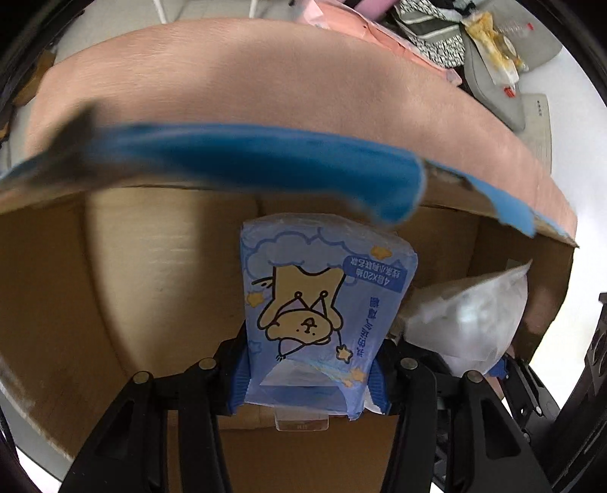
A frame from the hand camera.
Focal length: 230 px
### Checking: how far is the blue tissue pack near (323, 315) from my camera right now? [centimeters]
approx. 8.0 cm

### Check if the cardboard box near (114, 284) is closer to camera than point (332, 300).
no

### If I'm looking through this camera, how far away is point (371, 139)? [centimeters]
approx. 13.9 cm

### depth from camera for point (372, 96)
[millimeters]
approx. 127 mm

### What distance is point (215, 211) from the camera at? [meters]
approx. 0.124 m

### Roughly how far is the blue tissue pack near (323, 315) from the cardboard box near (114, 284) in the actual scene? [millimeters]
approx. 139 mm

